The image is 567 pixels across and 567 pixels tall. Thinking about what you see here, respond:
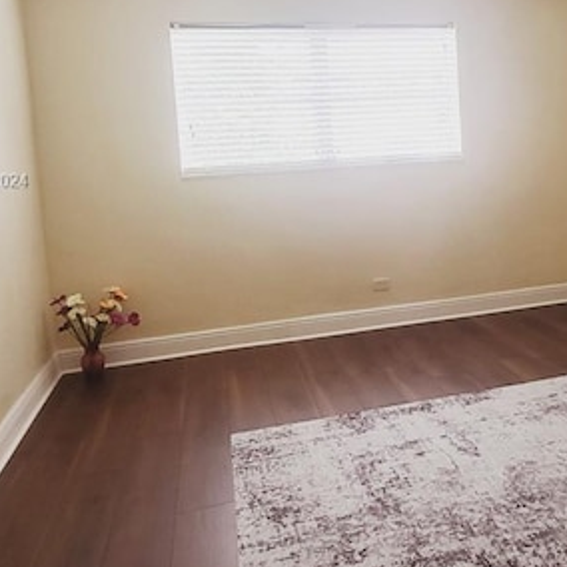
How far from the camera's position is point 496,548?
200 cm

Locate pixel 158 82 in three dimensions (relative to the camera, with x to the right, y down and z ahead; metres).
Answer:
(-0.76, -1.28, 3.99)

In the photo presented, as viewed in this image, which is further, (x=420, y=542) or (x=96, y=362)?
(x=96, y=362)

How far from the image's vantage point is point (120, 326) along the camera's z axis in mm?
4165

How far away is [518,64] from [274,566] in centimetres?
359

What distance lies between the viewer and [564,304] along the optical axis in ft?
14.7

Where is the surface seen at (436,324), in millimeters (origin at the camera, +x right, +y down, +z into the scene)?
(1095, 279, 4364)

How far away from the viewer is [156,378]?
397 centimetres

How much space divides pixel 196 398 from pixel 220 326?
31.5 inches

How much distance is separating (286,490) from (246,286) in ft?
6.27

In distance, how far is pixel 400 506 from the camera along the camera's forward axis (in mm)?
2322

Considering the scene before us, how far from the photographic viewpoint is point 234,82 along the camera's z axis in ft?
13.3

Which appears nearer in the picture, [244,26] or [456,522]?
[456,522]

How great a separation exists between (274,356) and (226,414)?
0.81 metres

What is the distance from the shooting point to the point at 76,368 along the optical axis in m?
4.24

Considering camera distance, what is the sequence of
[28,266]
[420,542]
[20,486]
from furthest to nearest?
[28,266] > [20,486] > [420,542]

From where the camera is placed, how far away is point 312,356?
158 inches

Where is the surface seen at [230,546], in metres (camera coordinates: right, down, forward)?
(-0.14, 0.83, 2.27)

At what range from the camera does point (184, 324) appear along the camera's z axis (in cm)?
430

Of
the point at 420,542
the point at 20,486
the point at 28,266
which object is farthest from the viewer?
the point at 28,266

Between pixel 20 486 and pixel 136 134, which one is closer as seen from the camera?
pixel 20 486

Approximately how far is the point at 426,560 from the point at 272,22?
10.7ft

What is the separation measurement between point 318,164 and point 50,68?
1703 millimetres
